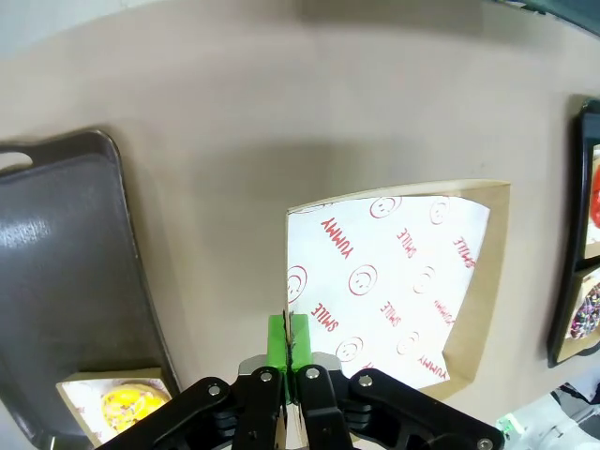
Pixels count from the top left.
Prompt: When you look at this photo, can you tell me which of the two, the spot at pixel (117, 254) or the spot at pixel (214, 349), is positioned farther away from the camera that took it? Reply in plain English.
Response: The spot at pixel (214, 349) is further.

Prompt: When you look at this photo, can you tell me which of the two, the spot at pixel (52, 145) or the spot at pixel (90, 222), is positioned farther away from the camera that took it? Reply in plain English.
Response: The spot at pixel (90, 222) is further.

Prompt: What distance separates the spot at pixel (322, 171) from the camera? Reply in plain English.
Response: Depth: 11.2in.

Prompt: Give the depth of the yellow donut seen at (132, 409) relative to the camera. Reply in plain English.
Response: About 11.0in from the camera.

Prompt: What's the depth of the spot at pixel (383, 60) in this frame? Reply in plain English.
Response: Maybe 10.4in.

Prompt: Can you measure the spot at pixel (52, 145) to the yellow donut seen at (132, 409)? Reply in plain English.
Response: Looks like 10.3in.

